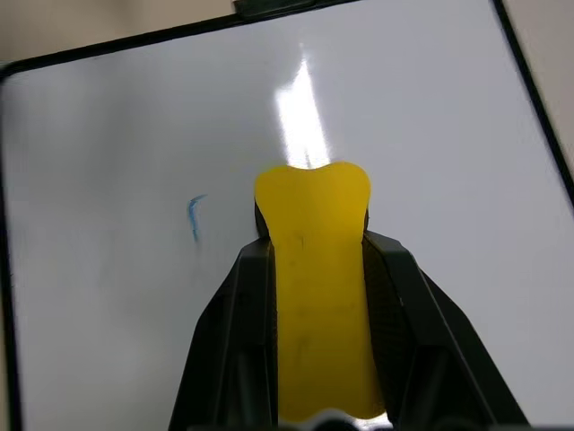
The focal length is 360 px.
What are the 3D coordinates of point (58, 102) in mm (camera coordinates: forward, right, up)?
(128, -82, 41)

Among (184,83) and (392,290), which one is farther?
(184,83)

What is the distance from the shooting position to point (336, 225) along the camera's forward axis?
95 millimetres

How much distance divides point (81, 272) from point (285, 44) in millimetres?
112

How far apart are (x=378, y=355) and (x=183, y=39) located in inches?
5.06

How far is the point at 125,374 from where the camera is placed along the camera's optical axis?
4.54 inches

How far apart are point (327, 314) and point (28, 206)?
0.11m

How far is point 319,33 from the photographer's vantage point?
13.8cm

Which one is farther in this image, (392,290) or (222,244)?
(222,244)

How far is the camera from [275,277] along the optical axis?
0.09 m

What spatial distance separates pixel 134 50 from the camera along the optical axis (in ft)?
0.44

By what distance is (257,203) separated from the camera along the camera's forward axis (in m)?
0.10

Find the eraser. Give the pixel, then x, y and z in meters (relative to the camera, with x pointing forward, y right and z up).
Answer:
(315, 286), at (0.088, 0.008, -0.018)

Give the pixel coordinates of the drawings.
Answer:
(192, 214)

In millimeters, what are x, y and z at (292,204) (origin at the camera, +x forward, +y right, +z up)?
(97, 3, 3)

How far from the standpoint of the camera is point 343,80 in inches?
5.34

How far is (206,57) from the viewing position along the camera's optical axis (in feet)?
0.44

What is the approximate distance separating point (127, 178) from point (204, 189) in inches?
1.09
